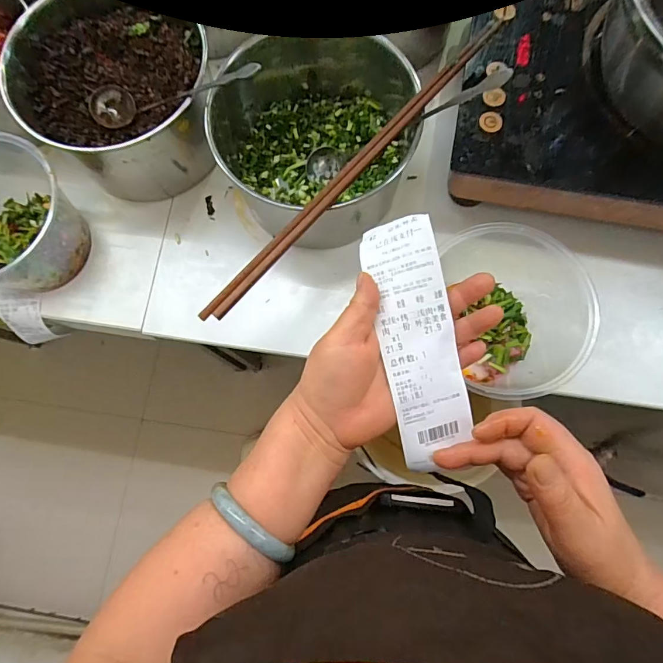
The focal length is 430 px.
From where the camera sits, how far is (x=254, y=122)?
545mm

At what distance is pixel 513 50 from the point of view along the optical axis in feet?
1.602

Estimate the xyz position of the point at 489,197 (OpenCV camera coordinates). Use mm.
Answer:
(184, -156, 508)

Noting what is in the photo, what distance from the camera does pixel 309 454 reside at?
11.61 inches

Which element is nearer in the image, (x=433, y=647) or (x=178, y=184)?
(x=433, y=647)

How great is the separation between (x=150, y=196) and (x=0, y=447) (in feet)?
4.068

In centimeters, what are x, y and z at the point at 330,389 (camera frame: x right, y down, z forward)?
(0.0, 3.9, 28.9)

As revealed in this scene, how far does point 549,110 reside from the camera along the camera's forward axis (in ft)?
1.518

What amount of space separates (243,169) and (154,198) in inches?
4.87

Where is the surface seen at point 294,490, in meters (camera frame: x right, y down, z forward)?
(-0.025, 0.106, 0.288)

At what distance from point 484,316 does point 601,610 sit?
0.578 feet

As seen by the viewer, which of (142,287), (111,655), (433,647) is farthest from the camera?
(142,287)

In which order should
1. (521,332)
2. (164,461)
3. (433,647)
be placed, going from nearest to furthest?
(433,647) → (521,332) → (164,461)

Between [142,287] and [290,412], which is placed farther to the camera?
[142,287]

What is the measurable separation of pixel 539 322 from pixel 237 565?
42.8cm

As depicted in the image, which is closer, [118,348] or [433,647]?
[433,647]

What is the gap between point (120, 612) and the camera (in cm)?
25.9

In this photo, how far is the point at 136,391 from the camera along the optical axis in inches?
50.96

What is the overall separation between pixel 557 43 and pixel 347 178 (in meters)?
0.302

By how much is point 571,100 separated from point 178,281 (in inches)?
19.25

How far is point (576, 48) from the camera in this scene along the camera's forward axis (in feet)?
1.581

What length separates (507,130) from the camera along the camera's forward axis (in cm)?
46.2

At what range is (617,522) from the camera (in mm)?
257
